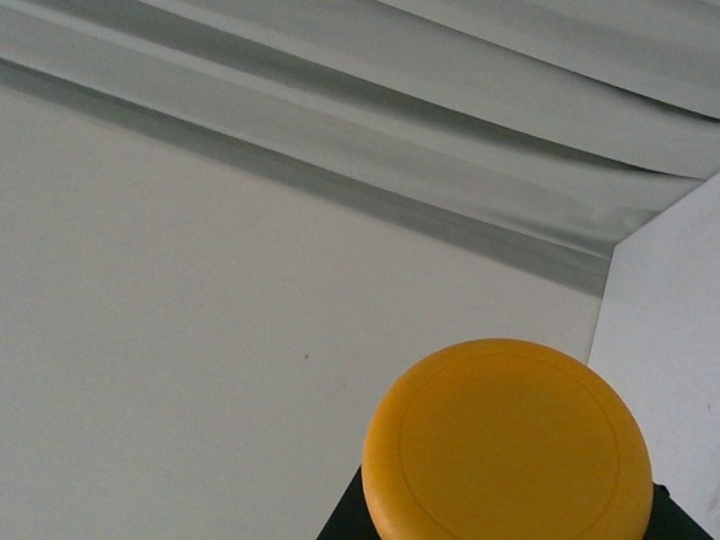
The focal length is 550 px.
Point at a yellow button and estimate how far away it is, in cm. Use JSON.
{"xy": [507, 481], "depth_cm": 6.6}
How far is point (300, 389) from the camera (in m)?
0.83
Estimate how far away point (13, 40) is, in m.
0.73
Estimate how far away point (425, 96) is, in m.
0.61
